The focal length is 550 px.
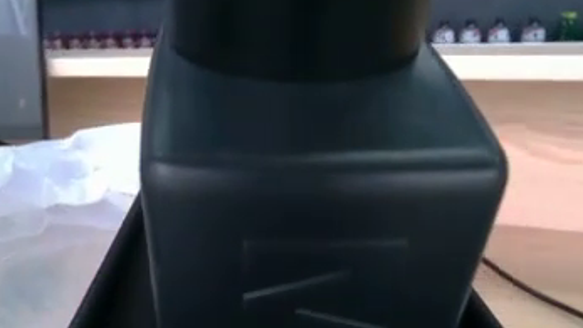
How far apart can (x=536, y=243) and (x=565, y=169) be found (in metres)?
0.073

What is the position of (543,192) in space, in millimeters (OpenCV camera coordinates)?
(237, 29, 550)

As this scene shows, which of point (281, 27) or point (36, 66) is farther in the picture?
point (36, 66)

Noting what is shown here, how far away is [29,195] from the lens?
0.990 feet

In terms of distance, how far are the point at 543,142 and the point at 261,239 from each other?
0.535m

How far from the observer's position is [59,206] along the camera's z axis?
326mm

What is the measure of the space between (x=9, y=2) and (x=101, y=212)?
0.294 meters

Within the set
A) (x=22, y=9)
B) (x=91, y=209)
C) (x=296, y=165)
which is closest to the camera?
(x=296, y=165)

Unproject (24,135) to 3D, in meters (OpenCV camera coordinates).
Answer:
(-0.267, -0.029, 0.517)

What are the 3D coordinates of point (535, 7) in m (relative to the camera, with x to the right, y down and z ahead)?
(0.726, -0.468, 1.792)

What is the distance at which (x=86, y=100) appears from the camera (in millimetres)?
602

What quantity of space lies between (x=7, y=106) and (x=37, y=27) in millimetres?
83

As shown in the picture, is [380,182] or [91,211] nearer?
[380,182]

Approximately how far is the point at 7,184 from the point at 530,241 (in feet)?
1.524

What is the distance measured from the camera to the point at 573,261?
50.1cm

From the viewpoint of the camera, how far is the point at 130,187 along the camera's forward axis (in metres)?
0.354

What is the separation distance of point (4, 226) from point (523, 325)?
358 mm

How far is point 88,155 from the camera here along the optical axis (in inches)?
13.37

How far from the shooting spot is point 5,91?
51.5 centimetres

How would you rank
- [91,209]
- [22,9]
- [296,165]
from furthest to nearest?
[22,9], [91,209], [296,165]

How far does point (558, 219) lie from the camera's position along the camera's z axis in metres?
0.554

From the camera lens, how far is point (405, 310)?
0.204ft
